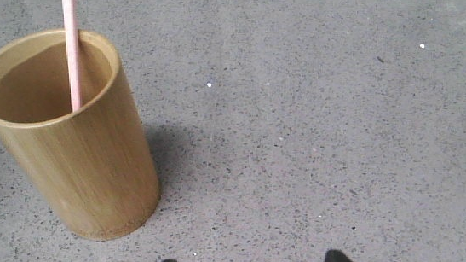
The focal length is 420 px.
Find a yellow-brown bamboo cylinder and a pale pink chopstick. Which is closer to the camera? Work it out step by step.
Yellow-brown bamboo cylinder: at (85, 156), depth ≈ 23.9 cm
Pale pink chopstick: at (74, 78), depth ≈ 26.5 cm
Compare the depths: 23.9 < 26.5
Answer: yellow-brown bamboo cylinder
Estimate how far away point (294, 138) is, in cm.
37.9
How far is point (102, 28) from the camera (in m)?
0.475
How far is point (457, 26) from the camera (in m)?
0.477
